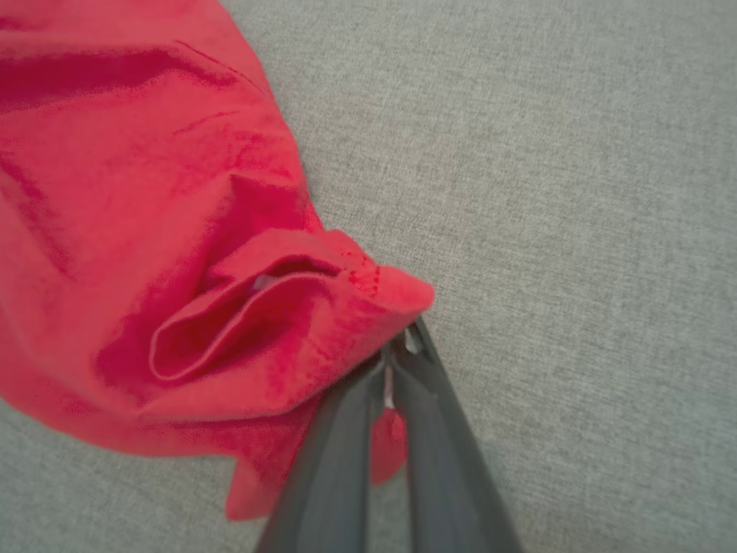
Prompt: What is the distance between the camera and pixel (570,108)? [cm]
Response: Approx. 15.1 cm

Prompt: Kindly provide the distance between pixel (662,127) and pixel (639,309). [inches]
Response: Approx. 3.1 in

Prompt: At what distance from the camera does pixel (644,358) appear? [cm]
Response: Approx. 11.6 cm

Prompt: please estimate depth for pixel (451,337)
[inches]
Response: Approx. 4.9 in

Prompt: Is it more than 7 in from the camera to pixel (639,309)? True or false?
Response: False

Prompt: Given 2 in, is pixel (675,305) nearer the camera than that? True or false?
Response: False

